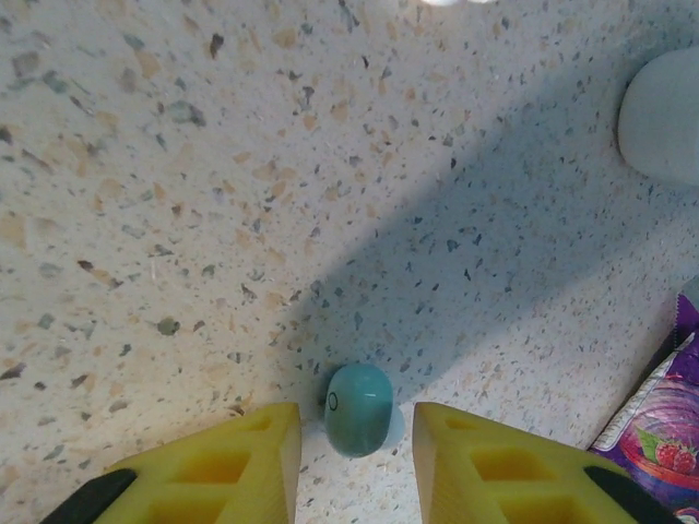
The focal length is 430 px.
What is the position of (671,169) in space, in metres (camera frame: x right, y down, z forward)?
(0.101, -0.030, 0.133)

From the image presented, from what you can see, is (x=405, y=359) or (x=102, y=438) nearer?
(x=102, y=438)

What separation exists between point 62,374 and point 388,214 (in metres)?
0.069

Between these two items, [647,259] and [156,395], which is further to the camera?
[647,259]

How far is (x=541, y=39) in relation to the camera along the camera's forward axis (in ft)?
0.360

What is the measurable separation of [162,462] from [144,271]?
0.031 metres

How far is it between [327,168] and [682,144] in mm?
111

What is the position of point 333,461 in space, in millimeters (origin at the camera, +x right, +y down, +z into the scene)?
(-4, 50, 109)

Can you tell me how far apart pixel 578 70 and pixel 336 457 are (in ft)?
0.415

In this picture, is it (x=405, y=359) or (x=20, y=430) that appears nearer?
(x=20, y=430)

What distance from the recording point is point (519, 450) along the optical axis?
70mm

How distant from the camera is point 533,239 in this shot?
13.2 cm

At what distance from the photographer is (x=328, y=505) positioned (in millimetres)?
112

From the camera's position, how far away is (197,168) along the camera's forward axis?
72 mm

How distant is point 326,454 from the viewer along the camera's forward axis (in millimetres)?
106

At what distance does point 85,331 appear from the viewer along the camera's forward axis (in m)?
0.069

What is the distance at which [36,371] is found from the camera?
0.066 m

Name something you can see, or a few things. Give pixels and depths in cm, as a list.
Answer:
- teal earbud (359, 407): 9.0 cm
